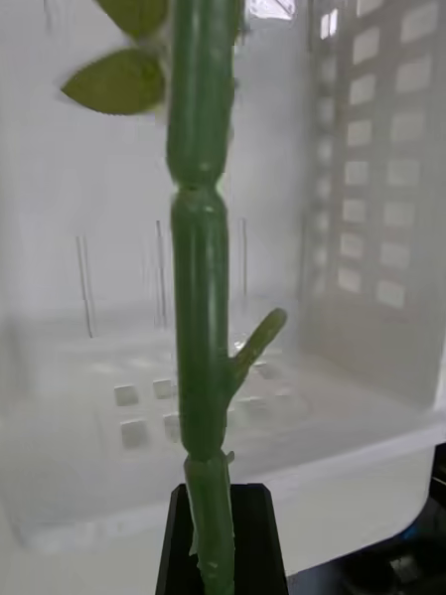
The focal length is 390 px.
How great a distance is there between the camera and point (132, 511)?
0.176m

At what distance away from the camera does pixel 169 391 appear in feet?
0.851

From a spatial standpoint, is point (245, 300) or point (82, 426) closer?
point (82, 426)

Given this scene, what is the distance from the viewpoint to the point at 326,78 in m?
0.262

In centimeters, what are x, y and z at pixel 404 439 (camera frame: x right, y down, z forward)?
(10.3, 8.1, 22.2)

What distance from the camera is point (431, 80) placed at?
20.5 centimetres

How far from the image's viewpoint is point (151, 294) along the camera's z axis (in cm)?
26.1

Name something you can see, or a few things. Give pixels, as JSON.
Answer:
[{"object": "green stem", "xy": [202, 281]}]

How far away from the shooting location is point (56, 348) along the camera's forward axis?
25.0 cm

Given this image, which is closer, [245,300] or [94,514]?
[94,514]

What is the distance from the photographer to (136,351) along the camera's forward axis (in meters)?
0.268

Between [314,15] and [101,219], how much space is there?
0.187 meters

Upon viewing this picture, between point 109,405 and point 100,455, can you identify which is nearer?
point 100,455

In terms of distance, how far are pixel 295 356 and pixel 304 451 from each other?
99mm

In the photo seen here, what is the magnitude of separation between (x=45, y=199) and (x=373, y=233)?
0.206 metres

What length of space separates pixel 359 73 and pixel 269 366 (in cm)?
20.4

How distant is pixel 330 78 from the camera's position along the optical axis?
0.261 meters

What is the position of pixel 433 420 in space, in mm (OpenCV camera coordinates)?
(124, 73, 231)
